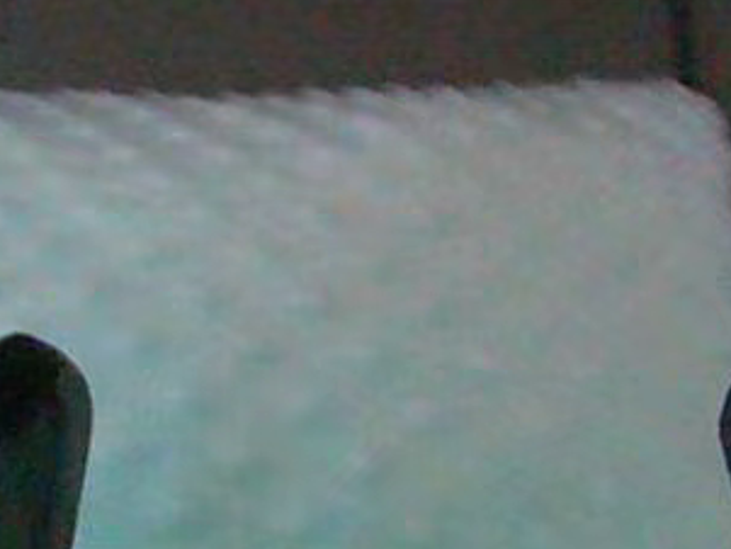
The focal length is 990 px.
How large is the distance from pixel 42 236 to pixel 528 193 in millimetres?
121

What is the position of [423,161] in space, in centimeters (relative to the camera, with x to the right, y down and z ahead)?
(1.4, -2.9, 25.1)

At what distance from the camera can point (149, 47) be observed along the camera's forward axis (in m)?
0.383

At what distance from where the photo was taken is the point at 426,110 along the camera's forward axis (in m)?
0.269

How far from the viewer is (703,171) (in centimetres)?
28.4

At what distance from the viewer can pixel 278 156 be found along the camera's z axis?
0.790 ft

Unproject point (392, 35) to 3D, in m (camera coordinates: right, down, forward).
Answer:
(0.010, -0.098, 0.403)

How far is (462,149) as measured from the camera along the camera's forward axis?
25.9 cm

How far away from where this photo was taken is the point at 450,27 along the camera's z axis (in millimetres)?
412

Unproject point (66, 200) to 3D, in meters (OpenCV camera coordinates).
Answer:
(-0.068, -0.017, 0.218)

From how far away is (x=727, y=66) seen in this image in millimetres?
419

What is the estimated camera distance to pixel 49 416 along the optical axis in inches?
3.45

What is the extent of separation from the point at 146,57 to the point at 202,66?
0.022m

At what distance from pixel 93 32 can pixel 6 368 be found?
32.1 cm

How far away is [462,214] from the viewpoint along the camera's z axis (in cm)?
24.3
